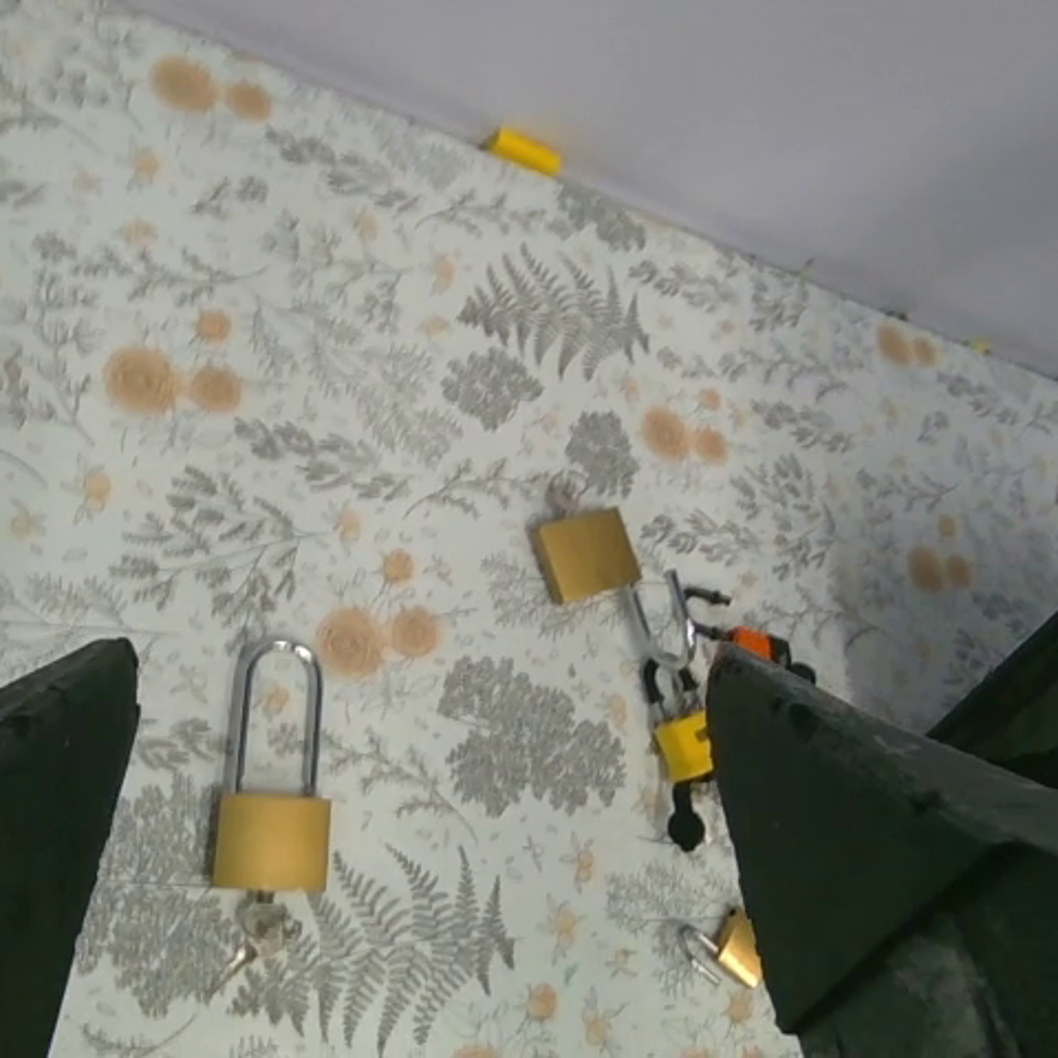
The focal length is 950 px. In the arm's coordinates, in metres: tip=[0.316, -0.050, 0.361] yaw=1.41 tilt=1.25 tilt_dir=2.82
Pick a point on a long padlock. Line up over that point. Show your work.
Long padlock: at (272, 834)
Going straight down, the gripper lands at: (99, 800)
Offset right in the image ≈ 0.079 m
Offset up in the image ≈ -0.014 m
Image right, in the arm's axes = (cos(yaw), sin(yaw)) = (cos(1.41), sin(1.41)) = (0.160, 0.987)
Image up, in the arm's axes = (-sin(yaw), cos(yaw)) = (-0.987, 0.160)
Move = offset right × image right + offset up × image up = 0.079 × (0.160, 0.987) + (-0.014) × (-0.987, 0.160) = (0.026, 0.076) m
New position = tip + move = (0.316, -0.050) + (0.026, 0.076) = (0.342, 0.026) m
Distance to move = √(0.026² + 0.076²) = 0.080 m
Lined up to begin with (within 0.02 m)? 0.080 ≥ 0.02, so no
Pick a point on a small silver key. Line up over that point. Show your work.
Small silver key: at (252, 933)
Going straight down, the gripper lands at: (99, 800)
Offset right in the image ≈ 0.078 m
Offset up in the image ≈ -0.060 m
Image right, in the arm's axes = (cos(yaw), sin(yaw)) = (cos(1.41), sin(1.41)) = (0.160, 0.987)
Image up, in the arm's axes = (-sin(yaw), cos(yaw)) = (-0.987, 0.160)
Move = offset right × image right + offset up × image up = 0.078 × (0.160, 0.987) + (-0.060) × (-0.987, 0.160) = (0.072, 0.067) m
New position = tip + move = (0.316, -0.050) + (0.072, 0.067) = (0.388, 0.017) m
Distance to move = √(0.072² + 0.067²) = 0.098 m
Lined up to begin with (within 0.02 m)? 0.098 ≥ 0.02, so no
